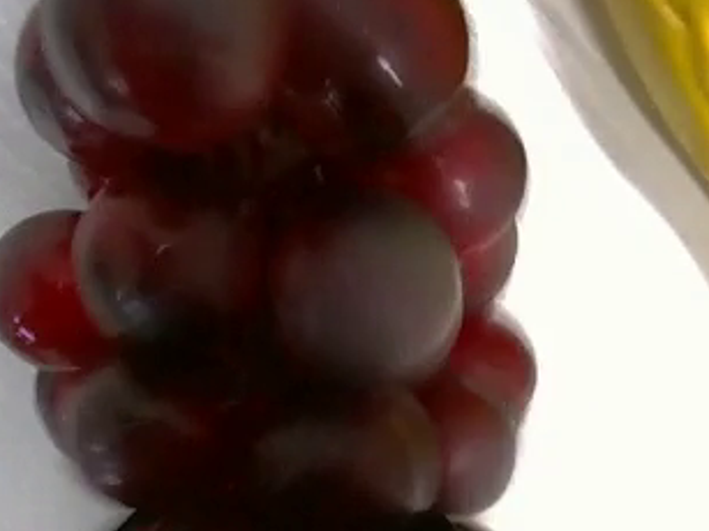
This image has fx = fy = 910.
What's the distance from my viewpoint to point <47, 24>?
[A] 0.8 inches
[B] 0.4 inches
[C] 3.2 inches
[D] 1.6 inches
[C] 3.2 inches

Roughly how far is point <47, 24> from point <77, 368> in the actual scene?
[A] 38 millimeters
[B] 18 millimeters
[A] 38 millimeters

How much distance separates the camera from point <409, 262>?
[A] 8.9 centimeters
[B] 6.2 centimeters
[A] 8.9 centimeters

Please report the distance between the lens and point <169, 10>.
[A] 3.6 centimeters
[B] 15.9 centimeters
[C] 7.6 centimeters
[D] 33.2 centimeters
[C] 7.6 centimeters

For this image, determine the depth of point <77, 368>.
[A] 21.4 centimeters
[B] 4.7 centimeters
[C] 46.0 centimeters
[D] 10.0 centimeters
[D] 10.0 centimeters

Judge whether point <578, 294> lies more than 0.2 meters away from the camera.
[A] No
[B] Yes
[A] No

